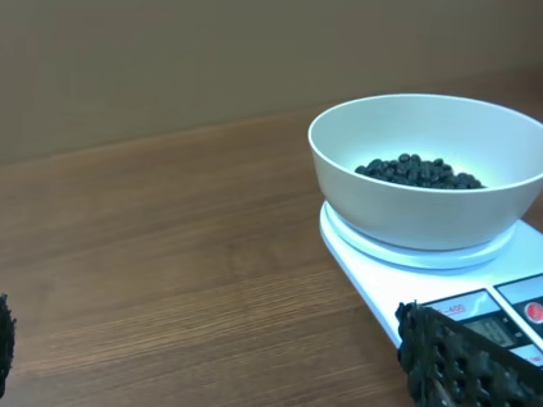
Could you tell me how far to the left or right the bowl at (487, 138) is from the fingers? In inches, please. -> It's 8.8 inches right.
tcp to the bowl at (487, 138) along the approach axis, how far
In inches, please. -> 9.8 inches from the fingertips.
how far do I still have to push forward to be even with the scale at (512, 286)
In inches, please. -> About 5.8 inches.
need to line the fingers up with the scale at (512, 286), which way, left or right? -> My answer: right.
